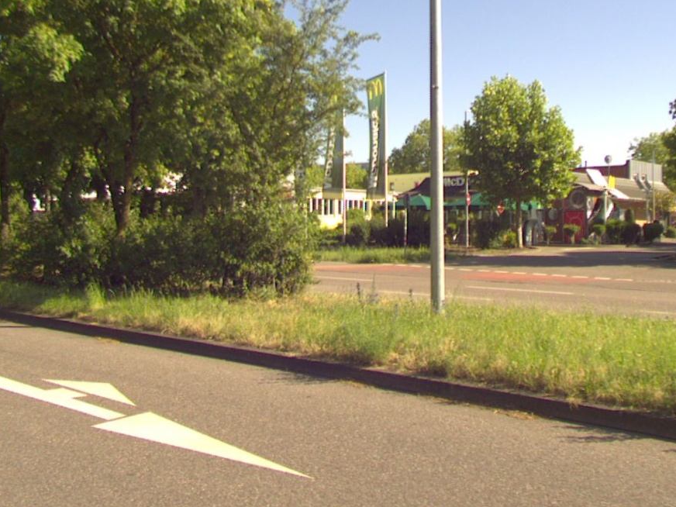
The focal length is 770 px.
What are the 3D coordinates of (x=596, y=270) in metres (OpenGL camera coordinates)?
(8.59, -0.52, -25.68)

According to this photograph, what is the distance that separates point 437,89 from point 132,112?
5721mm

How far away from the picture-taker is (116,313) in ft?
32.5

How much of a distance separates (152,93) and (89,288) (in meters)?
3.36

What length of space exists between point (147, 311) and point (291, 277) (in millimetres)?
2702

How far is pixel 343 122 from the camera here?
1155cm

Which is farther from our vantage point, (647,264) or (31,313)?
(647,264)

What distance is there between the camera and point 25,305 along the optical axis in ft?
37.3

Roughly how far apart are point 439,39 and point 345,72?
1.81 metres

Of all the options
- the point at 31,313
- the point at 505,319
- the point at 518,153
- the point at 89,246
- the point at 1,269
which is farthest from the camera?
the point at 518,153

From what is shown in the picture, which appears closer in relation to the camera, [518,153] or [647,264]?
[647,264]

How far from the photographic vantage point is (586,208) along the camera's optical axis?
4299cm

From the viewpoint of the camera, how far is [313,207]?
37.0 feet

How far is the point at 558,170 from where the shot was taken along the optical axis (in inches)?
1377

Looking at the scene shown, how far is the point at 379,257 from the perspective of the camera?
100ft

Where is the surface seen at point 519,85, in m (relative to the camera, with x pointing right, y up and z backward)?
(8.46, 7.64, -35.68)

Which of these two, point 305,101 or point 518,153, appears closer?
point 305,101

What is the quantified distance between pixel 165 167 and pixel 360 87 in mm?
4631

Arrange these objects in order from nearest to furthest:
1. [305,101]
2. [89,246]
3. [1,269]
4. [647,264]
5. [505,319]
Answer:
[505,319], [305,101], [89,246], [1,269], [647,264]

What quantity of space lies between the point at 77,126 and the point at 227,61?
3.45 meters

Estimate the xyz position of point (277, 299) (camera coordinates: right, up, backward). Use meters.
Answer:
(-0.86, -0.63, -11.11)

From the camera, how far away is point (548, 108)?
35.4 metres

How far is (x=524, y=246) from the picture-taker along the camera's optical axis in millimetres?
36561
